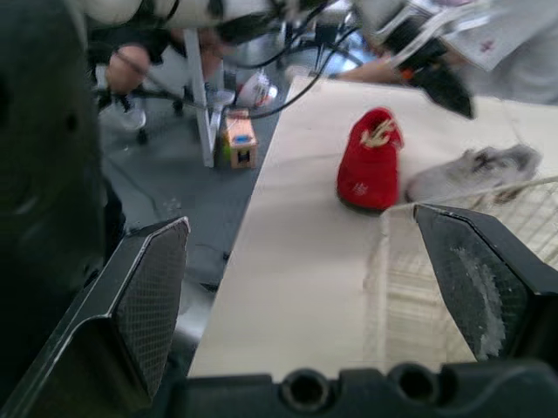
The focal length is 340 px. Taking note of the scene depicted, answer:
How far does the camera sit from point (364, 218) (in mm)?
411

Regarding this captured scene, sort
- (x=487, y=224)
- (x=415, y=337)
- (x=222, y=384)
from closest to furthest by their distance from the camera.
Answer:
(x=222, y=384)
(x=487, y=224)
(x=415, y=337)

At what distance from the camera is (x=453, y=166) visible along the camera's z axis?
409 millimetres

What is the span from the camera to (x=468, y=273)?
0.075 metres

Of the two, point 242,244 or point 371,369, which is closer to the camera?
point 371,369

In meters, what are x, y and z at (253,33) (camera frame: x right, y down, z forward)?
(-0.029, -0.188, 0.363)

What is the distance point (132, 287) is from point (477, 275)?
2.80 inches

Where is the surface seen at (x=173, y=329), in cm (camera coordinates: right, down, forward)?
(-2.7, 3.0, 8.4)

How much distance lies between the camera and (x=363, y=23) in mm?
387

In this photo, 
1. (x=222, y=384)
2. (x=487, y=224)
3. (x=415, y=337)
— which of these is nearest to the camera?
(x=222, y=384)

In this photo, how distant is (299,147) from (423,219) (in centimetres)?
41.1

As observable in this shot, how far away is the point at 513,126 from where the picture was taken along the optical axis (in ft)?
1.914

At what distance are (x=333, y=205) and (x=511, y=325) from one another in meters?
0.362

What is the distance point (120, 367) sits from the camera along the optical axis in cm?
6.4

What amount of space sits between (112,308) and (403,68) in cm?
41.3

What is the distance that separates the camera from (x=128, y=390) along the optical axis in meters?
0.066

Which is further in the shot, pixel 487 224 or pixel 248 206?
pixel 248 206

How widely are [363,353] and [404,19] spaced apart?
351 mm

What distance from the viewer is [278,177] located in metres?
0.457

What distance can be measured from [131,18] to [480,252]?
358 mm

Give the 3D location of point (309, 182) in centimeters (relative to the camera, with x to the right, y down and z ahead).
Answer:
(3.9, -3.5, 45.1)

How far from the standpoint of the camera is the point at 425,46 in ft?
1.211

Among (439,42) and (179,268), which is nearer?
(179,268)
